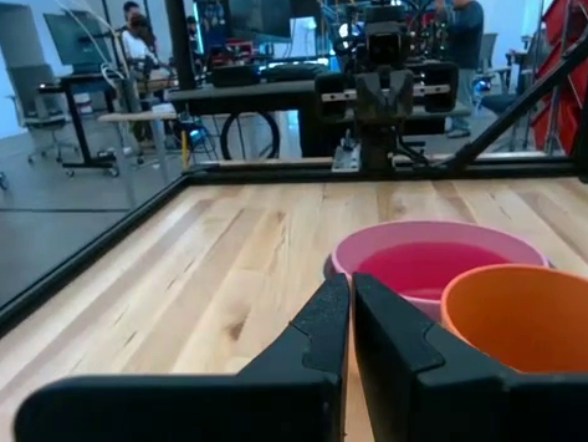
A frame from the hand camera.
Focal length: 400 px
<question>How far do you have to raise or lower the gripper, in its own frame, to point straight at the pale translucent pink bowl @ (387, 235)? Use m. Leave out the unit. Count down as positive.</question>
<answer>+0.080</answer>
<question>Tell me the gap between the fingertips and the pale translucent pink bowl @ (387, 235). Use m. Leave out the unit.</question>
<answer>0.258</answer>
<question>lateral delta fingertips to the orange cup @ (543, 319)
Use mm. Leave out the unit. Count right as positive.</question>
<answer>+99</answer>
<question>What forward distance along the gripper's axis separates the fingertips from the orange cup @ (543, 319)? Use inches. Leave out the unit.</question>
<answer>2.6</answer>
